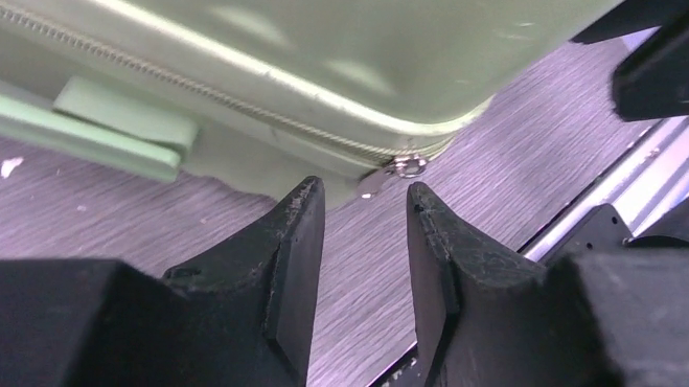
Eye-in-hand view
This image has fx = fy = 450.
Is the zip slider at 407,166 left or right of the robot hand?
Right

